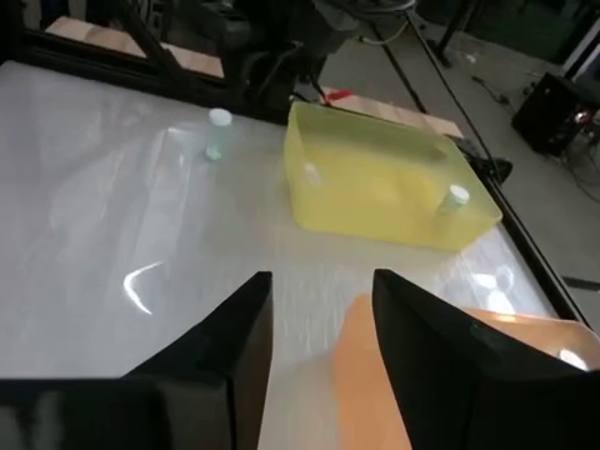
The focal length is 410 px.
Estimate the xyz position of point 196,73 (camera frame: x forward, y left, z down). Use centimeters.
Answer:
(61.3, 15.7, -23.0)

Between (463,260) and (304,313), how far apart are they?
250mm

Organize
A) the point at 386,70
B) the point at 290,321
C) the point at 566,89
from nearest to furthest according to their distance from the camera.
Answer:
the point at 290,321 < the point at 566,89 < the point at 386,70

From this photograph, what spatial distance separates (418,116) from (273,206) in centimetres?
47.0

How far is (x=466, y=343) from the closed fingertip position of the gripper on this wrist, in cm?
4.6

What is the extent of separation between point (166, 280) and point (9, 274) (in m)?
0.123

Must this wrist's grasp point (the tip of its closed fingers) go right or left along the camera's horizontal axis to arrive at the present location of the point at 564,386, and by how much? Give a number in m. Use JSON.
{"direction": "right", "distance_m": 0.020}

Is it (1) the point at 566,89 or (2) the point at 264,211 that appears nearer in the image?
(2) the point at 264,211

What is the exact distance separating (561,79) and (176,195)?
3.666m

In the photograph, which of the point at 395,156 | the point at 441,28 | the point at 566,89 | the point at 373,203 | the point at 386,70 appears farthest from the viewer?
the point at 441,28

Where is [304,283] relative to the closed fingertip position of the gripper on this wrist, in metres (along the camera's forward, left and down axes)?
(0.306, 0.005, 0.041)

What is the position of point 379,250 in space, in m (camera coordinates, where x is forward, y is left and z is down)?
(0.490, -0.095, 0.030)

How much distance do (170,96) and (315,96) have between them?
213 mm

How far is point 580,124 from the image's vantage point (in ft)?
10.305

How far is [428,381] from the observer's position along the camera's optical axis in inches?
2.97

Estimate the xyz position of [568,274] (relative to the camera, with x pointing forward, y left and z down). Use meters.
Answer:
(2.101, -1.376, 0.253)

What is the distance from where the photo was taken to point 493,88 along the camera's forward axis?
4140 mm

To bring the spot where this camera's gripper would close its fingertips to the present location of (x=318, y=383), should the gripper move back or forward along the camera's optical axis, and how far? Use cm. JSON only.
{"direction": "forward", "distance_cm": 23.0}

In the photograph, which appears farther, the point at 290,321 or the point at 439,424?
the point at 290,321

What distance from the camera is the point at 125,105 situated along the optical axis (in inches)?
21.30

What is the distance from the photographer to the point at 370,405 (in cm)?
33.8

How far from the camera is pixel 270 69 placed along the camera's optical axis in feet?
1.471

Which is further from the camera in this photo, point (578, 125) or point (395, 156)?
point (578, 125)

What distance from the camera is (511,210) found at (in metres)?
0.632

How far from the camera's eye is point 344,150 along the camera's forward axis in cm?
60.2

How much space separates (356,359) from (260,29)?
1.097ft

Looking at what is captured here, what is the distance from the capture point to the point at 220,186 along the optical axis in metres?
0.481
